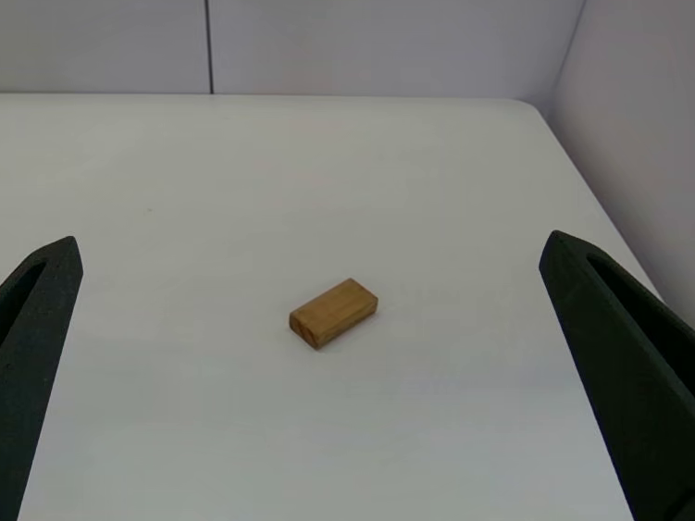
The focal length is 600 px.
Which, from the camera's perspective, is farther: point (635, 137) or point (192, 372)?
point (635, 137)

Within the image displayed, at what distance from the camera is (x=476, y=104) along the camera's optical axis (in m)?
0.76

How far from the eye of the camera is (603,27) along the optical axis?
2.200ft

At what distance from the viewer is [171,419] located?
36.6 cm

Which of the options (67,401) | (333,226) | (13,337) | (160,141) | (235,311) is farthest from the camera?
(160,141)

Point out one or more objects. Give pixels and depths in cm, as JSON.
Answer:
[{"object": "table", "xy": [179, 460], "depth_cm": 34.5}]

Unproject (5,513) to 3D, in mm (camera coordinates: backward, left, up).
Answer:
(-77, 48, -36)

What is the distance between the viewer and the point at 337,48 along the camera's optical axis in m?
0.71

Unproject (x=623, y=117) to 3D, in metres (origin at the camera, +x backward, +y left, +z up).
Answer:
(-0.628, -0.261, 0.137)

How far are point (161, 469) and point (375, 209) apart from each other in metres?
0.32

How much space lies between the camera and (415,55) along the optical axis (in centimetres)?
72.7

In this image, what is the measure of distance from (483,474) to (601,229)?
0.30m

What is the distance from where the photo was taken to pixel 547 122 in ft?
2.59

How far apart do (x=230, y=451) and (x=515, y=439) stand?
176 millimetres

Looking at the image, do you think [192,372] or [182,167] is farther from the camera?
[182,167]

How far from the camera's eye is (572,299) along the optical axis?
12.1 cm

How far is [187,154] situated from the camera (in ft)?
2.04

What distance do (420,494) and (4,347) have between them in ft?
1.00
